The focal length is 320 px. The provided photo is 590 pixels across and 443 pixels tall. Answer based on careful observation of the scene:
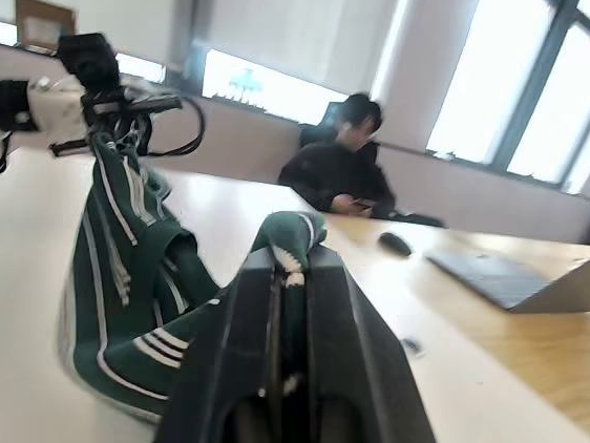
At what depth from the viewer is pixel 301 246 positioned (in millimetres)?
84

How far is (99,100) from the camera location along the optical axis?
1.140 feet

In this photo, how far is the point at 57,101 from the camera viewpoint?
35.3cm

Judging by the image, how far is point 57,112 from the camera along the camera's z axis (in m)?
0.36

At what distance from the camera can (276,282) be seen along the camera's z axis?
7.1 centimetres

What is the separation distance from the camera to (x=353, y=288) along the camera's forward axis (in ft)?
0.23

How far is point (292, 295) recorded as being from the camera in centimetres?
7.1

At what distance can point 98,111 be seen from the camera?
345mm
